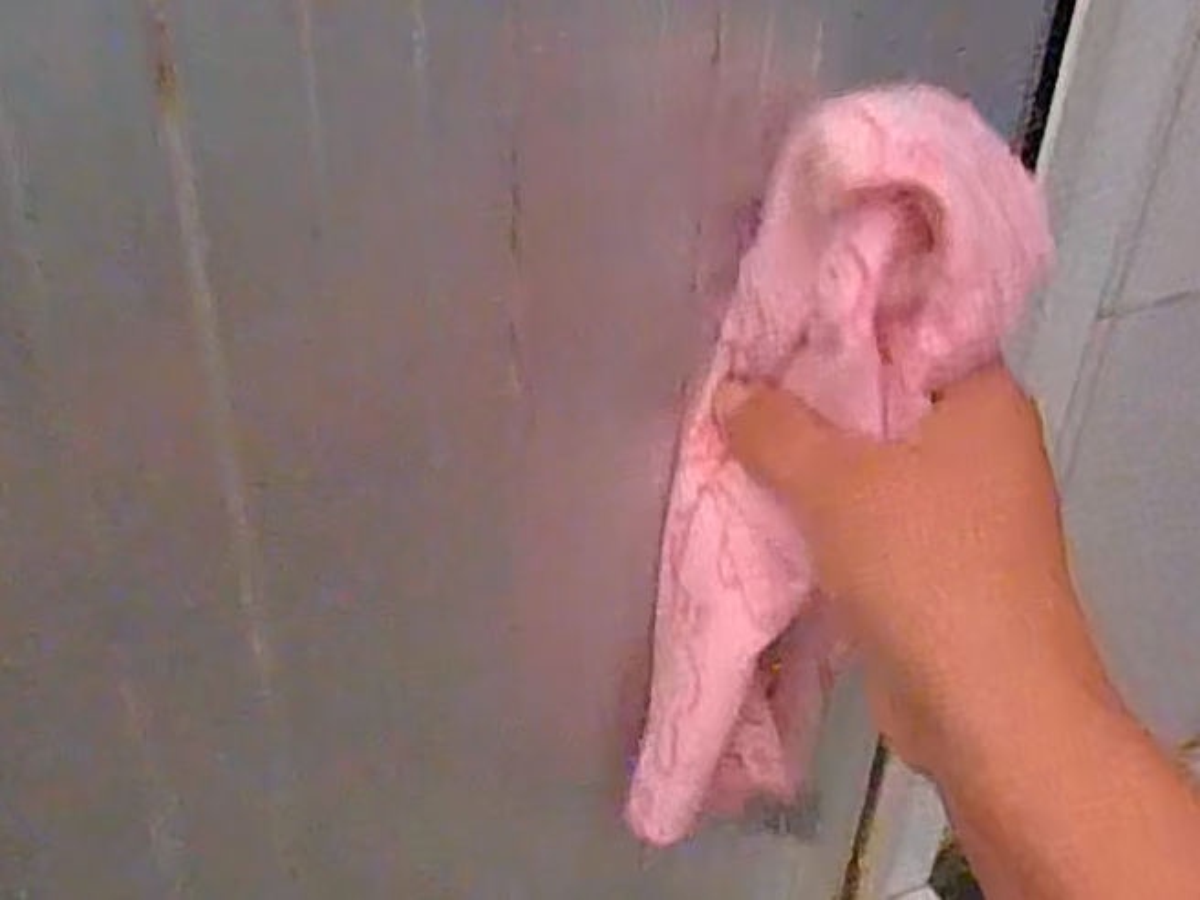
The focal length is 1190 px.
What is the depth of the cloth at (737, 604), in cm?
31.2
